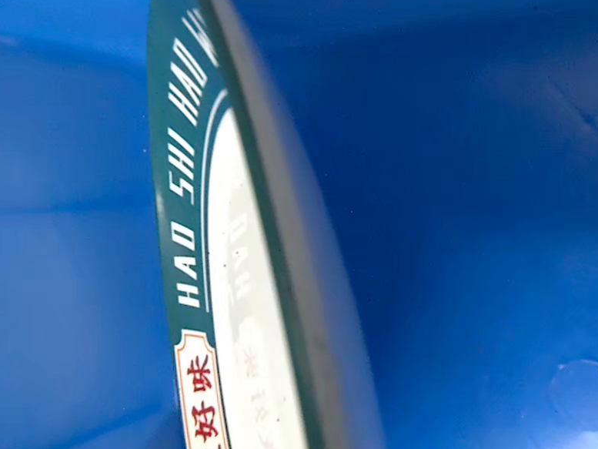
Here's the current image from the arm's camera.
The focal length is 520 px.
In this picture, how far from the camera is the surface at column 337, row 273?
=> Depth: 7.2cm.
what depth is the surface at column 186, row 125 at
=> The camera is 15.5cm from the surface at column 186, row 125.
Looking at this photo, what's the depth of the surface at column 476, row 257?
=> 15.8cm from the camera.
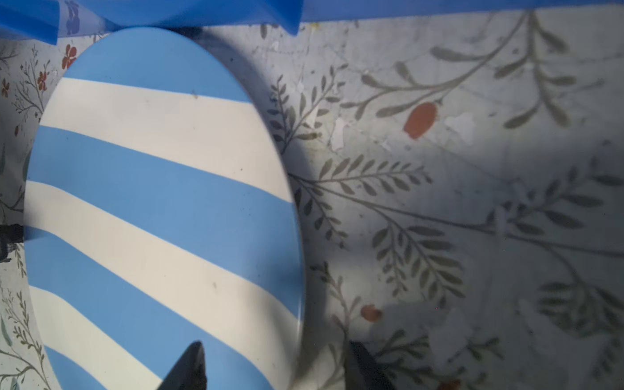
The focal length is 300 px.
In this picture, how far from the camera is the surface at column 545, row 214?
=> Depth: 8.5cm.
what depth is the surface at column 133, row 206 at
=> The camera is 13.8cm from the surface at column 133, row 206.
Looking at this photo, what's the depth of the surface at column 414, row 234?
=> 9.7cm from the camera.
